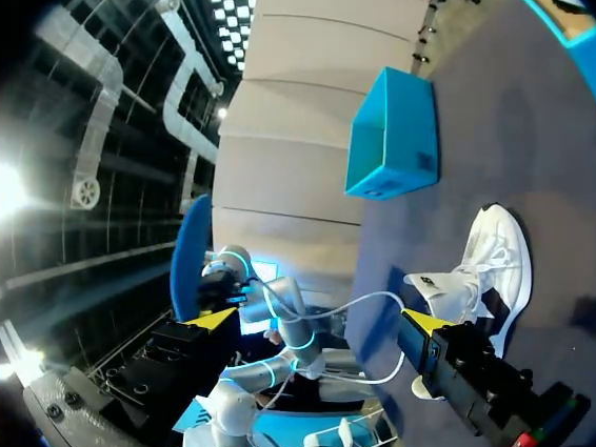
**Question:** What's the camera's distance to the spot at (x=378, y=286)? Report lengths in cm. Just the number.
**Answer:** 69.8

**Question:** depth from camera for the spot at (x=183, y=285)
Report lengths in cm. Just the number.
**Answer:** 23.4

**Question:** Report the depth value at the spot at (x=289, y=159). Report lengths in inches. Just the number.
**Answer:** 74.8

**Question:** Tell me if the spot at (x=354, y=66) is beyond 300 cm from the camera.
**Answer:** No

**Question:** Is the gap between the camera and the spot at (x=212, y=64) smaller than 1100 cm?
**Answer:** Yes

